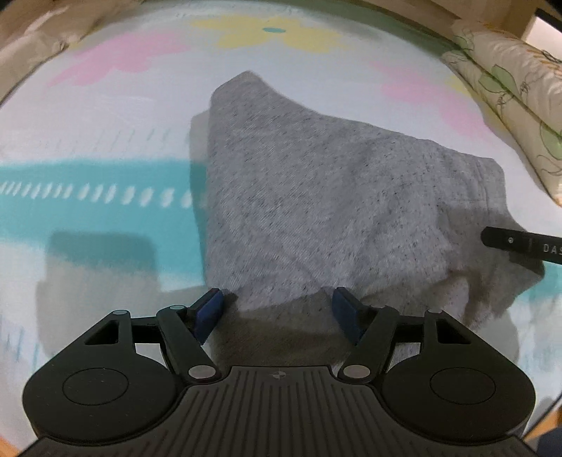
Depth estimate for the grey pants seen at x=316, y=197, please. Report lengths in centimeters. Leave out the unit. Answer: 16.9
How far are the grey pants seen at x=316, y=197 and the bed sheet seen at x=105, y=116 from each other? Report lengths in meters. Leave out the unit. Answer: 0.283
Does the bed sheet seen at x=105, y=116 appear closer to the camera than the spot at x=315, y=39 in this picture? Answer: yes
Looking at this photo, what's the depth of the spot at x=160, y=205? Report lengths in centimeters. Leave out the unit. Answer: 20.2
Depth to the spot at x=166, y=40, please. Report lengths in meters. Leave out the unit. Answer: 0.370
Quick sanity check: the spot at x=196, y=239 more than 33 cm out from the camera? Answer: no
